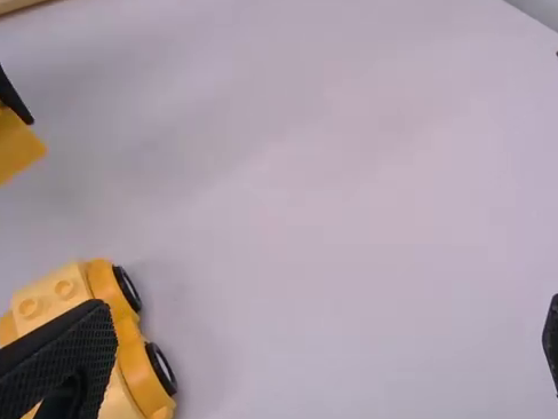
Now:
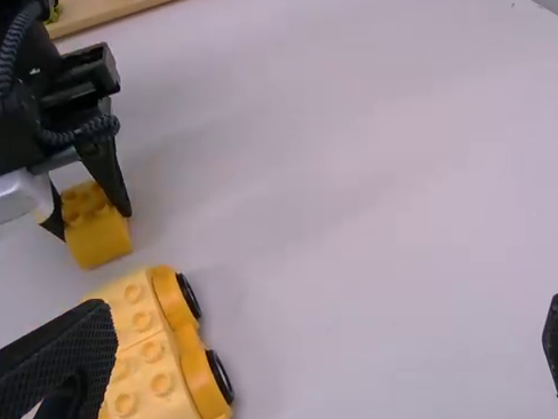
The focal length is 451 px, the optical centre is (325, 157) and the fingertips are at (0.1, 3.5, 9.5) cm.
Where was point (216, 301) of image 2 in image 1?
[157, 292]
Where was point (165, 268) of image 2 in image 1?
[101, 261]
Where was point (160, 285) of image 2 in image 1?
[95, 279]
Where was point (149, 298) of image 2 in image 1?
[82, 293]
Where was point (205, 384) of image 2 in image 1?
[145, 377]
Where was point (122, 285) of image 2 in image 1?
[53, 281]
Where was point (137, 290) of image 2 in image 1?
[70, 285]
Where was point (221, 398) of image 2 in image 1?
[162, 392]
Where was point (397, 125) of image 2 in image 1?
[344, 107]
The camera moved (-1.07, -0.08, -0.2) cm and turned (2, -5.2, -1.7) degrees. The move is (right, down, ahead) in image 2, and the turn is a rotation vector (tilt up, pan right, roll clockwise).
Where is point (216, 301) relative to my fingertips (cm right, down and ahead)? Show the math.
Same point in image 1: (157, 292)
Lens distortion: small, but the point shifts too little to triangulate reliably
Depth ~ 25.9 cm
Right of the camera = (x - centre x) * depth / focal length = (216 - 325) * 25.9 / 451 = -6.3 cm
Down from the camera = (y - centre y) * depth / focal length = (301 - 157) * 25.9 / 451 = 8.3 cm
From the fingertips = (right, down, depth) - fingertips = (-6.3, 8.3, 25.9) - (0.1, 3.5, 9.5) = (-6.4, 4.8, 16.4) cm
Between the fingers? no
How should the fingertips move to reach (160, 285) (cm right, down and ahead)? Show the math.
Same point in image 1: (95, 279)
Lens distortion: small, but the point shifts too little to triangulate reliably
Depth ~ 23.0 cm
Right of the camera = (x - centre x) * depth / focal length = (160 - 325) * 23.0 / 451 = -8.4 cm
Down from the camera = (y - centre y) * depth / focal length = (285 - 157) * 23.0 / 451 = 6.5 cm
From the fingertips = (right, down, depth) - fingertips = (-8.4, 6.5, 23.0) - (0.1, 3.5, 9.5) = (-8.5, 3.0, 13.5) cm
Between the fingers? no
